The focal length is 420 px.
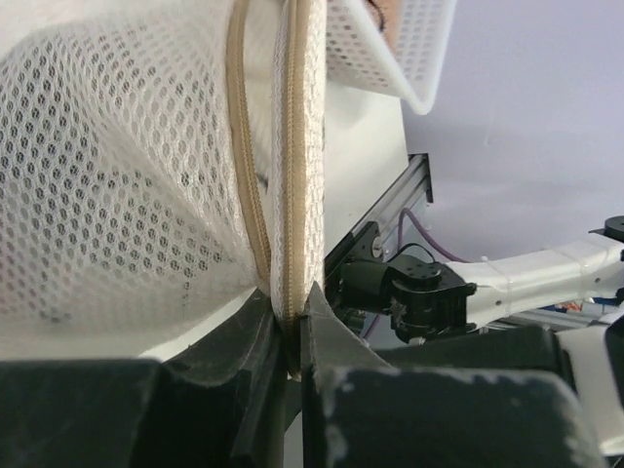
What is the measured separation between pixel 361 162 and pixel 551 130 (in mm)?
285

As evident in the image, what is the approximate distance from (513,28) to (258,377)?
63.5 centimetres

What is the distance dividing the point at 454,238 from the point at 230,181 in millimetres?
706

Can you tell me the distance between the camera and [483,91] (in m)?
0.621

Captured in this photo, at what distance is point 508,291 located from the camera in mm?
442

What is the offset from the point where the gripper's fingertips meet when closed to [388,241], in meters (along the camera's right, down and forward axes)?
(0.121, -0.008, 0.487)

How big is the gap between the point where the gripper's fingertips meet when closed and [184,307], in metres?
0.041

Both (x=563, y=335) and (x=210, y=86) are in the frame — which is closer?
(x=210, y=86)

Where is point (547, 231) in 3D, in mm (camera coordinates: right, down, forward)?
(377, -4, 676)

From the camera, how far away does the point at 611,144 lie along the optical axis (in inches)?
22.29

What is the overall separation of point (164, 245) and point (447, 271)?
0.364m

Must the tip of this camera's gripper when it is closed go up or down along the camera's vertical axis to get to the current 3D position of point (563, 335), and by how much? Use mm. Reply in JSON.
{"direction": "down", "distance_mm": 35}

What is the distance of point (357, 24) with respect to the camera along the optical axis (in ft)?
1.047

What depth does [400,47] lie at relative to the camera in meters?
0.470

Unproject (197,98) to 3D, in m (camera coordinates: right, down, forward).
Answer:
(-0.037, -0.044, 0.137)

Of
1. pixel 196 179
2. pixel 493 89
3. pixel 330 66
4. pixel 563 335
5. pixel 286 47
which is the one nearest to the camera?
pixel 286 47

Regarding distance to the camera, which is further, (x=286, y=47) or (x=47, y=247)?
(x=47, y=247)

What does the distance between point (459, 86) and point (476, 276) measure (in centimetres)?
33.2

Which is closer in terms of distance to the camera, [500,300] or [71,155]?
[71,155]

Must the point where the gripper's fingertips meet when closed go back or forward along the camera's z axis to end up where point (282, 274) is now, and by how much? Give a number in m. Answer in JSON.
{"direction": "back", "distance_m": 0.042}

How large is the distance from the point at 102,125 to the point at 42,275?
0.059 metres

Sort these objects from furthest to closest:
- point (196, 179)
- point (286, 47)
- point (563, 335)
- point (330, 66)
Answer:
1. point (330, 66)
2. point (563, 335)
3. point (196, 179)
4. point (286, 47)

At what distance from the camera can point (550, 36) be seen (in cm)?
54.4

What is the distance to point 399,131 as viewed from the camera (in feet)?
2.096

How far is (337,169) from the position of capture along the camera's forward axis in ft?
1.644

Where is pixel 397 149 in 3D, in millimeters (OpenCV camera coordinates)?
(128, -127, 638)

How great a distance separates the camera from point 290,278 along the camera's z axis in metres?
0.107
